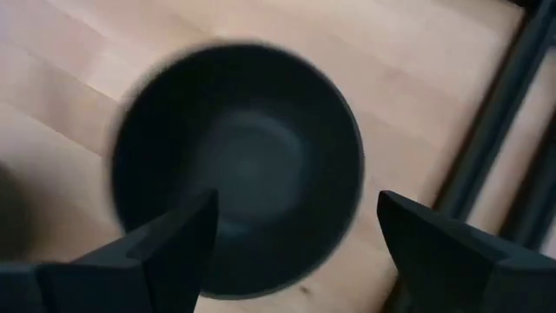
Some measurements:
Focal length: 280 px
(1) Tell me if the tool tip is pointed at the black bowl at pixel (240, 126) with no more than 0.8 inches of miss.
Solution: no
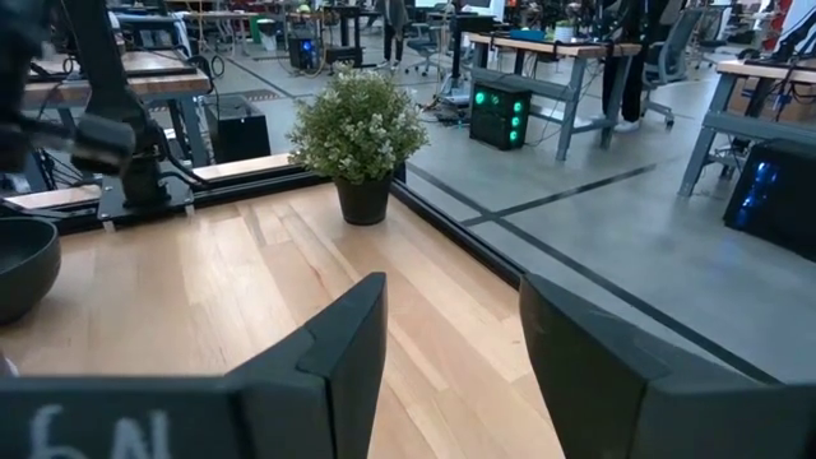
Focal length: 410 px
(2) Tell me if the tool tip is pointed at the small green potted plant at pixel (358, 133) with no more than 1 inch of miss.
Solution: no
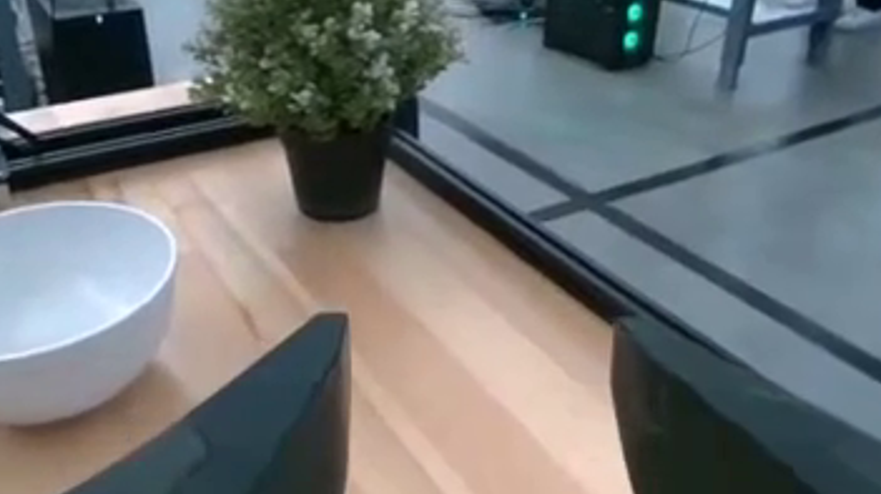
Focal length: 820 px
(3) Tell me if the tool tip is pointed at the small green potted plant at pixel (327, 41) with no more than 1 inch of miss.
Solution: no
